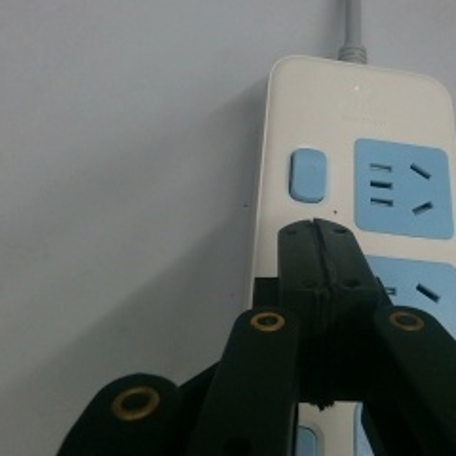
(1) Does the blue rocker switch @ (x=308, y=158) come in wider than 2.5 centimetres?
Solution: no
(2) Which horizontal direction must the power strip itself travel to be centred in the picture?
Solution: left
